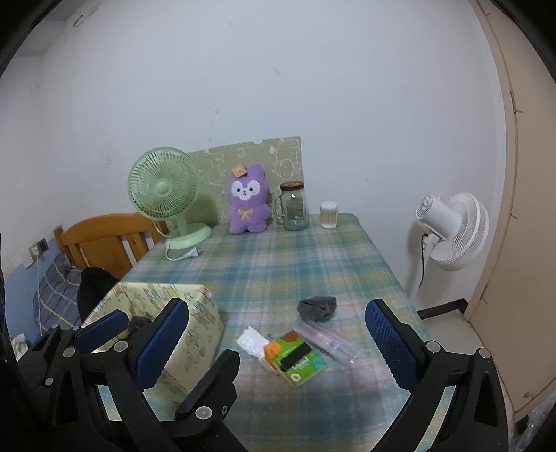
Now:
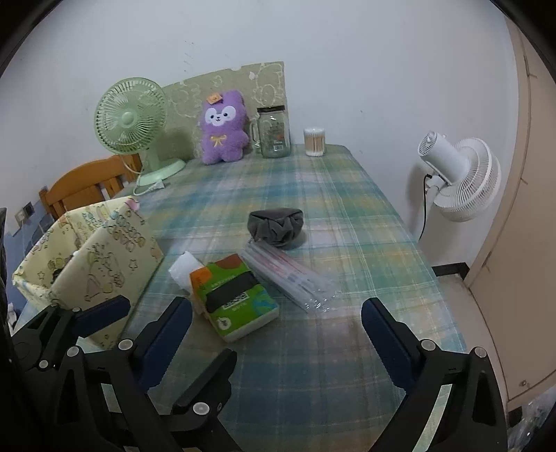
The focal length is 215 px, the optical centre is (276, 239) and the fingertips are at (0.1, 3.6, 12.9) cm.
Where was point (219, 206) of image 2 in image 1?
[259, 282]
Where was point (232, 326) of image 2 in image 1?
[301, 378]
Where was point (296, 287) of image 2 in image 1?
[335, 349]
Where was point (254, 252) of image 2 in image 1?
[304, 328]
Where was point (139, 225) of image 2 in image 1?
[211, 308]
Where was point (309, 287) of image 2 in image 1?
[344, 349]
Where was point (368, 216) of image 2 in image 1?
[378, 289]
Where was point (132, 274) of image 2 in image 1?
[209, 345]
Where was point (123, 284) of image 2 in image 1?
[205, 354]
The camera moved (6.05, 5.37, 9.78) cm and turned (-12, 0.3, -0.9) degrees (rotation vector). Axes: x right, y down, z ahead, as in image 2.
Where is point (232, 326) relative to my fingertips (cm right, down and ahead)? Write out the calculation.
Same point in image 1: (301, 378)
Lens distortion: too large to triangulate
Depth by eye ~ 15.2 cm
Right of the camera ~ -3.4 cm
Down from the camera ~ 6.6 cm
Offset = (right, down, depth) - fingertips = (-3.4, 6.6, 15.2) - (0.1, 3.6, 12.9) = (-3.5, 3.0, 2.3) cm
Is that point where the fingertips would close? no
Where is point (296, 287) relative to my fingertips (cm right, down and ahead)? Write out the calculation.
Same point in image 1: (335, 349)
Lens distortion: too large to triangulate
Depth by eye ~ 18.4 cm
Right of the camera = (x - centre x) * depth / focal length = (296 - 276) * 18.4 / 215 = 1.7 cm
Down from the camera = (y - centre y) * depth / focal length = (287 - 239) * 18.4 / 215 = 4.1 cm
Offset = (right, down, depth) - fingertips = (1.7, 4.1, 18.4) - (0.1, 3.6, 12.9) = (1.6, 0.5, 5.5) cm
Is that point where the fingertips would close? no
